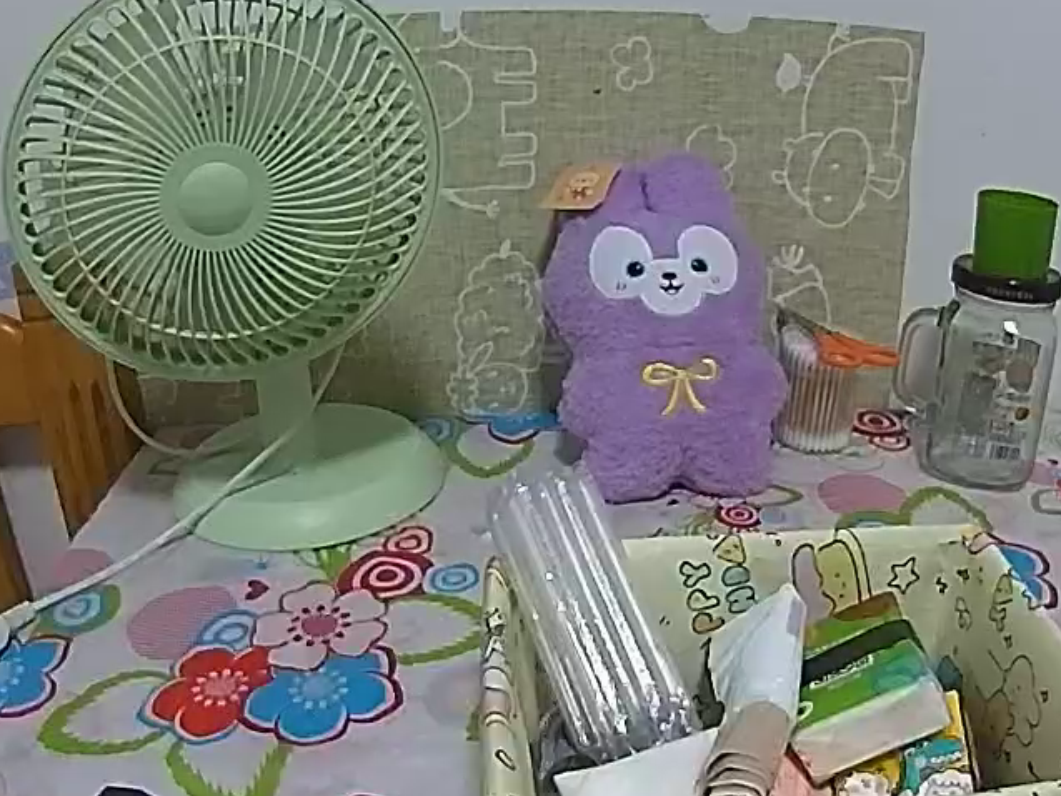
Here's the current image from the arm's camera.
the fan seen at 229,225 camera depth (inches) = 17
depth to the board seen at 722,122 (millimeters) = 651
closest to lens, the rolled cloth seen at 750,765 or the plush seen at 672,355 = rolled cloth
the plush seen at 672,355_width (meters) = 0.13
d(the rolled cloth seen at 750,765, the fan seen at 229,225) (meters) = 0.33
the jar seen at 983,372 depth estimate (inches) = 24
